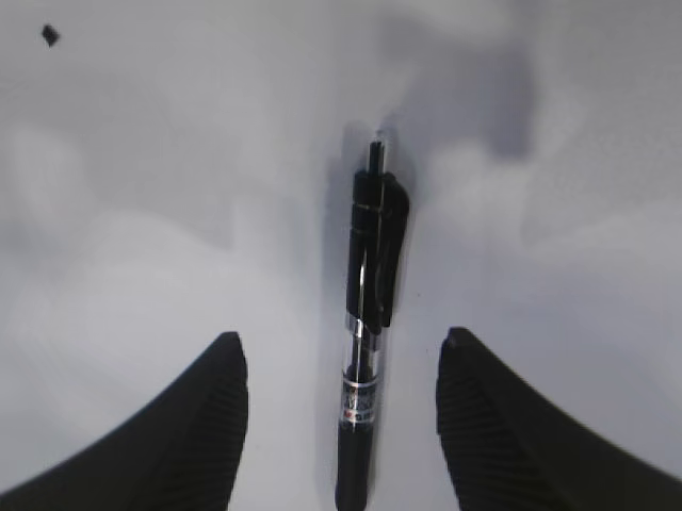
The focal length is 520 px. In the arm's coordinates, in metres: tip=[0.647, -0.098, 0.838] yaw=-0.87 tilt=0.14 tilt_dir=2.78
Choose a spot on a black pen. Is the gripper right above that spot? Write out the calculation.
Black pen: pixel (367, 320)
Going straight down, the gripper lands at: (350, 268)
Offset right in the picture ≈ 0.006 m
Offset up in the picture ≈ -0.017 m
Picture right, in the arm's axes = (cos(yaw), sin(yaw)) = (cos(-0.87), sin(-0.87)) = (0.645, -0.764)
Picture up, in the arm's axes = (-sin(yaw), cos(yaw)) = (0.764, 0.645)
Move = offset right × picture right + offset up × picture up = 0.006 × (0.645, -0.764) + (-0.017) × (0.764, 0.645) = (-0.009, -0.016) m
Goal = tip + move = (0.647, -0.098) + (-0.009, -0.016) = (0.638, -0.114) m
Length of the move = √((-0.009)² + (-0.016)²) = 0.018 m
Lined up (within 0.02 m)? 0.018 < 0.02, so yes
